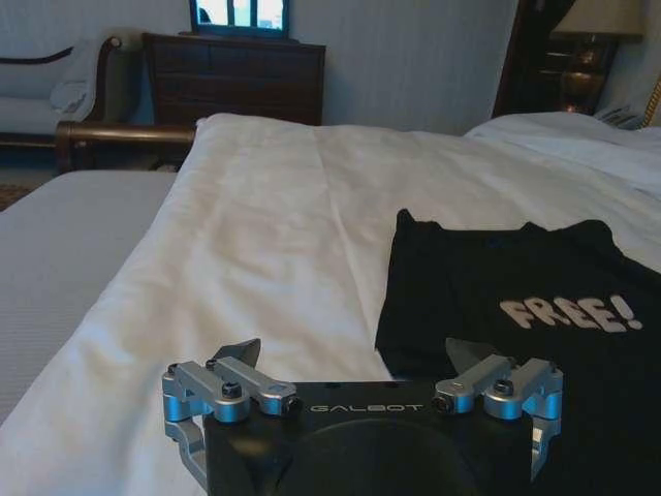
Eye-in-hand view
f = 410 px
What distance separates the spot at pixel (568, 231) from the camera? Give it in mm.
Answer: 649 millimeters
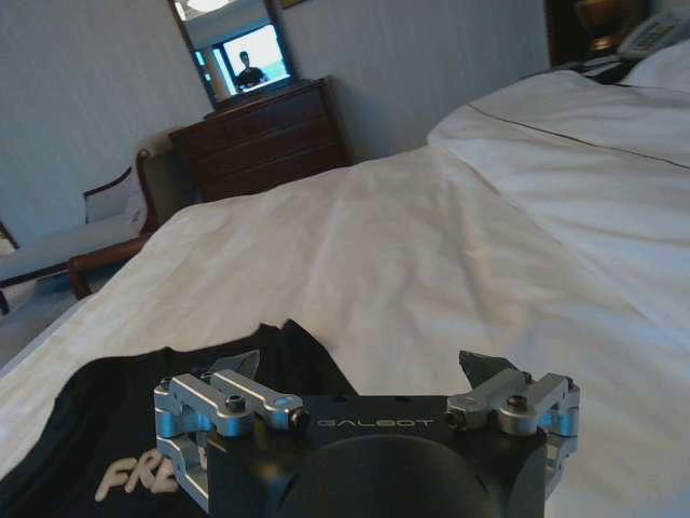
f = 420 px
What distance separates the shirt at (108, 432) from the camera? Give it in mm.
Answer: 553 millimeters
